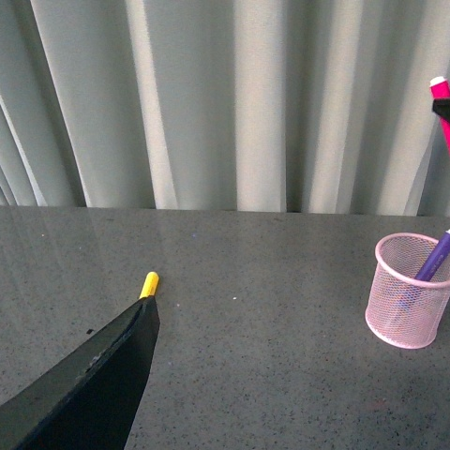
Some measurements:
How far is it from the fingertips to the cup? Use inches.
about 12.1 inches
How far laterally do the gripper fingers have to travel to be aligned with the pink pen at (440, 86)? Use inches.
5.3 inches right
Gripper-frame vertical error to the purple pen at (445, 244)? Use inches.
5.3 inches down
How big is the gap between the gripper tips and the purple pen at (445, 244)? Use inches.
about 13.0 inches
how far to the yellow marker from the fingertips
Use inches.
about 15.8 inches
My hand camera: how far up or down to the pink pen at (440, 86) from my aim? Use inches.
0.7 inches up
